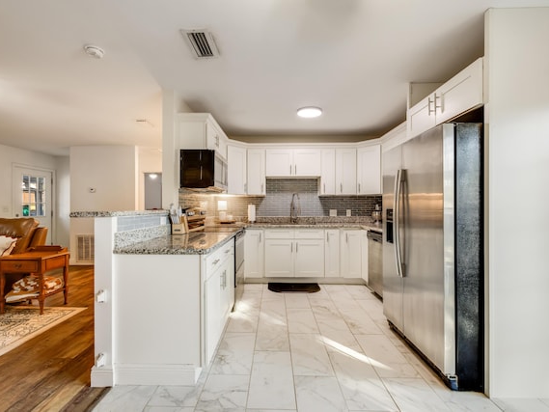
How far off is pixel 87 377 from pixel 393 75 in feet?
11.7

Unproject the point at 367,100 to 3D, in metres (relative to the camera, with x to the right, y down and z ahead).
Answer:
(1.12, -1.27, 3.38)

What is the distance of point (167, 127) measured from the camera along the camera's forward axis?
3.00 meters

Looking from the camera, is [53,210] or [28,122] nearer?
[28,122]

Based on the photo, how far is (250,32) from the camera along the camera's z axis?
6.64 feet

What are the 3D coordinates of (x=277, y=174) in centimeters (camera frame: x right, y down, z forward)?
(4, -53, 462)

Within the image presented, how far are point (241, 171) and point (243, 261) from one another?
1.54 metres

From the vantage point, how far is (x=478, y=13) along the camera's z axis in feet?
6.17

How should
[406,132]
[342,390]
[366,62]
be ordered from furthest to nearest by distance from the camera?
[406,132] → [366,62] → [342,390]

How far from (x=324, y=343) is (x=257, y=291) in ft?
5.31

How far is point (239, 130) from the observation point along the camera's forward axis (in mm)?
4570

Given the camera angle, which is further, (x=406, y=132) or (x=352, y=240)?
(x=352, y=240)

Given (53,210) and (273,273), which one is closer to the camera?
(273,273)

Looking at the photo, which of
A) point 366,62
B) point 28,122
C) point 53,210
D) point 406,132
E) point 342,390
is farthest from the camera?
point 53,210

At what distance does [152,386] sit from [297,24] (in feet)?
8.65

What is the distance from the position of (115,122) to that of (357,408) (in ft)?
15.3

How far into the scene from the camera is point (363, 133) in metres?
4.83

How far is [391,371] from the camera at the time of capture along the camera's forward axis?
6.51 ft

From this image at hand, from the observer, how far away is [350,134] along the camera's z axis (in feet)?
16.0

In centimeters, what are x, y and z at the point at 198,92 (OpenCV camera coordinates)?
(-85, -127, 305)

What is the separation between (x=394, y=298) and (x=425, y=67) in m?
2.15

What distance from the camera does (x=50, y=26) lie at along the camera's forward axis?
6.40 ft

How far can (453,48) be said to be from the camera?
230 cm
